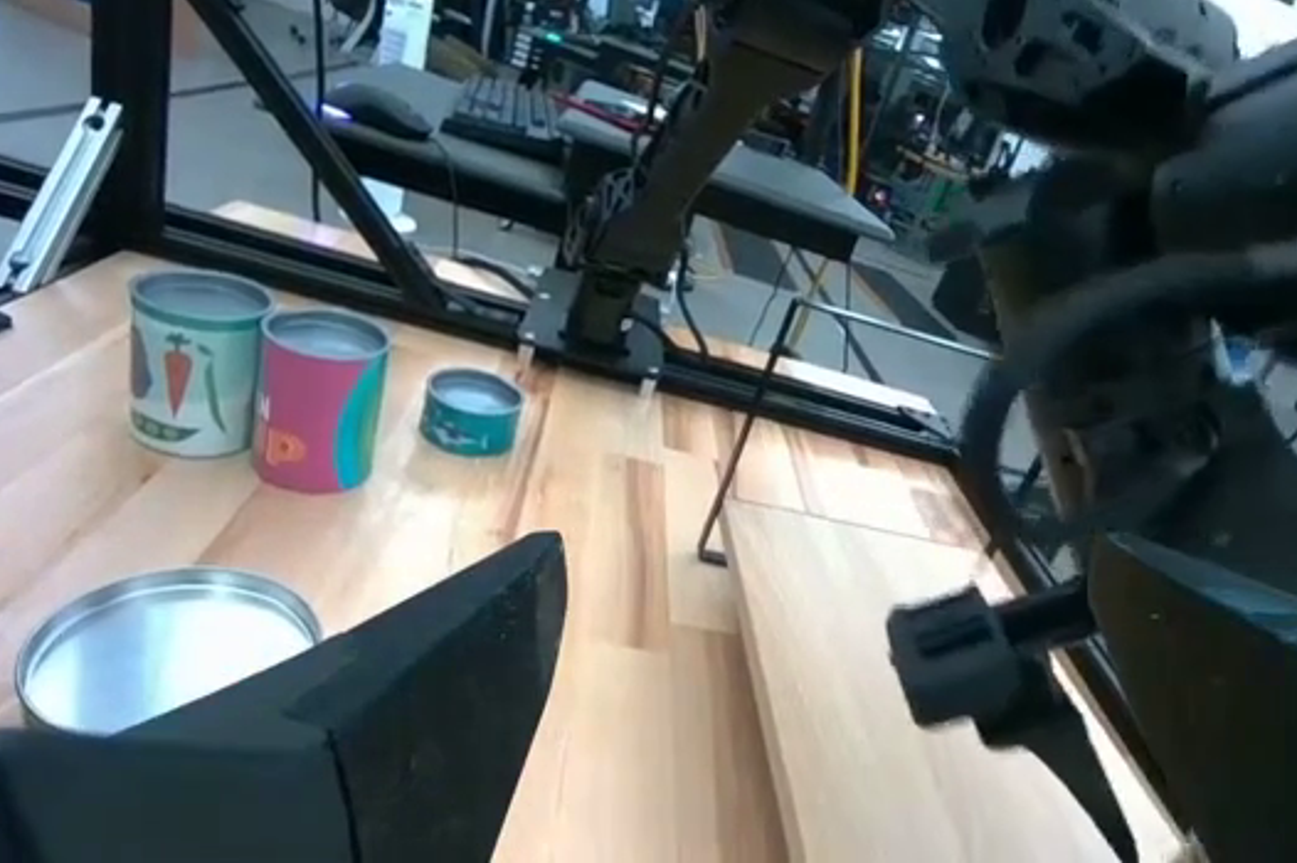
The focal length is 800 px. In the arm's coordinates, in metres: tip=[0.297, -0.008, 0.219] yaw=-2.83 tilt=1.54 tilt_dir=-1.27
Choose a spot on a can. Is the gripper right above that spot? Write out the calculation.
Can: at (198, 309)
Where the gripper would land: below the image
Offset right in the image ≈ -0.272 m
Offset up in the image ≈ 0.309 m
Image right, in the arm's axes = (cos(yaw), sin(yaw)) = (cos(-2.83), sin(-2.83)) = (-0.952, -0.307)
Image up, in the arm's axes = (-sin(yaw), cos(yaw)) = (0.307, -0.952)
Move = offset right × image right + offset up × image up = -0.272 × (-0.952, -0.307) + 0.309 × (0.307, -0.952) = (0.354, -0.211) m
Goal = tip + move = (0.297, -0.008) + (0.354, -0.211) = (0.651, -0.219) m
Length of the move = √(0.354² + (-0.211)²) = 0.412 m
Lined up (within 0.02 m)? 0.412 ≥ 0.02, so no
